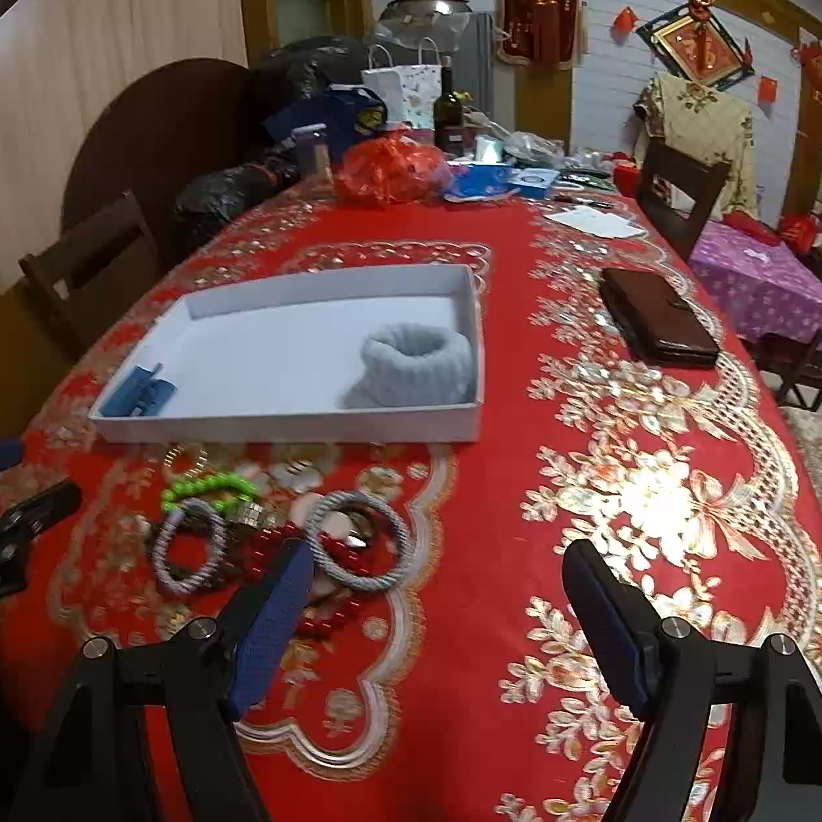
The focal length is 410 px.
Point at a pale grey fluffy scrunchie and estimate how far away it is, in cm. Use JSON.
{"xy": [414, 363], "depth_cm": 24.8}
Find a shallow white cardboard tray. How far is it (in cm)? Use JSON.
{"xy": [262, 361], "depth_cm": 34.1}
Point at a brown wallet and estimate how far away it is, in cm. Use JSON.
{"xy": [662, 330], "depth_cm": 32.1}
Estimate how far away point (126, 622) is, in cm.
18.2
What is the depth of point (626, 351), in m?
0.330
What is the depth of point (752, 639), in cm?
15.7
